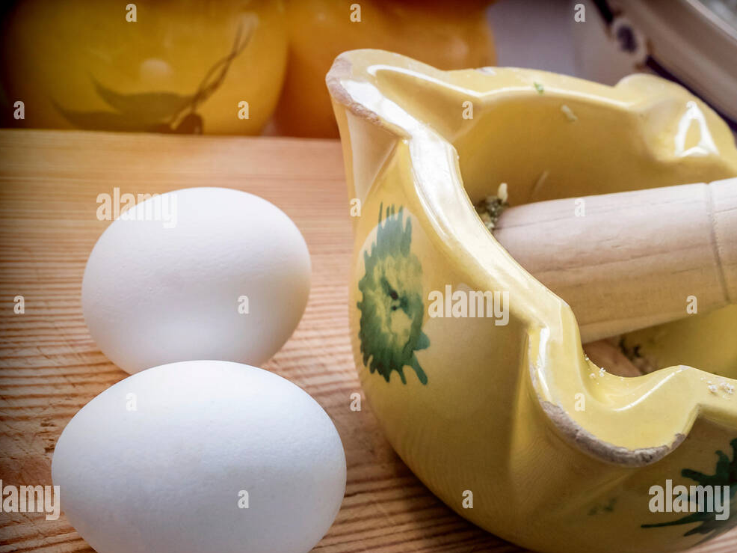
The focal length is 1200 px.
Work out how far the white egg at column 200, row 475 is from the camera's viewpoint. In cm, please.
22.6
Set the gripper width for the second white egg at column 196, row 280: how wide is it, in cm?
3.8
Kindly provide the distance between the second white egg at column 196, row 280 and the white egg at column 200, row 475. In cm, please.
5.2
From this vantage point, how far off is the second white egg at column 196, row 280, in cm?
26.0
